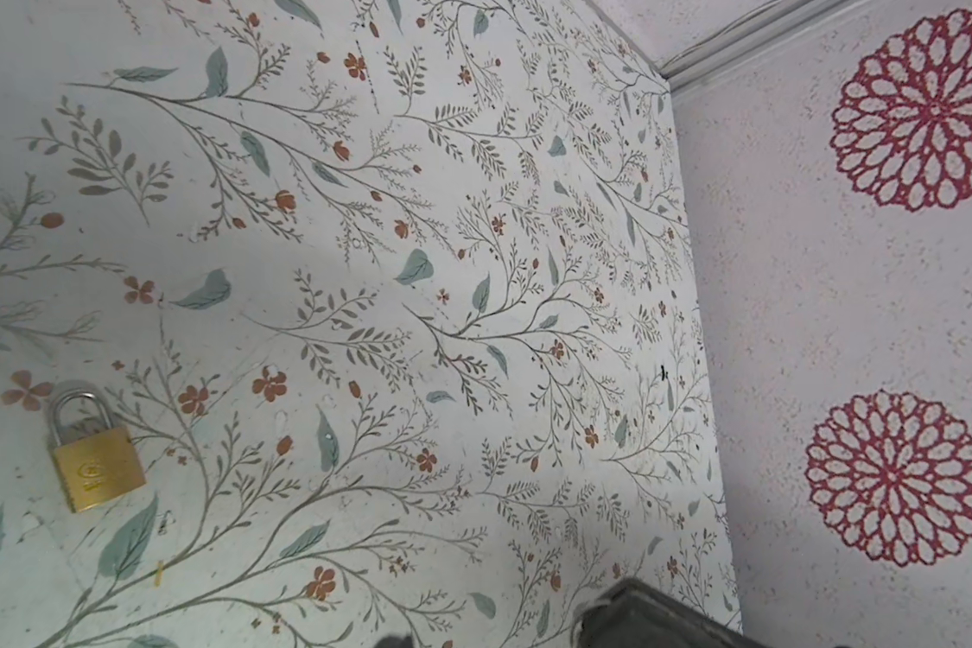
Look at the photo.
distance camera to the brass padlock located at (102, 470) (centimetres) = 22
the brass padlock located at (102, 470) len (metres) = 0.04
